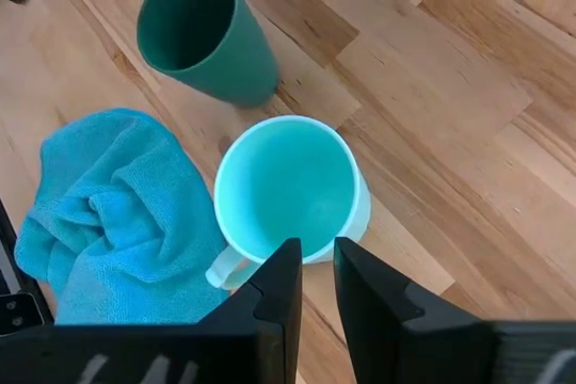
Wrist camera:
Project the fingertip-to-light turquoise mug vector onto the approach axis: how long is it? (in centimetres) Digits only.
Answer:
16.6
Give the sideways, vertical and forward/back distances from the fingertips to the teal cup near (202, 43). (in centimetres) Digits only. Positive means right and down and forward.
Answer:
(-7.9, -7.1, +20.5)
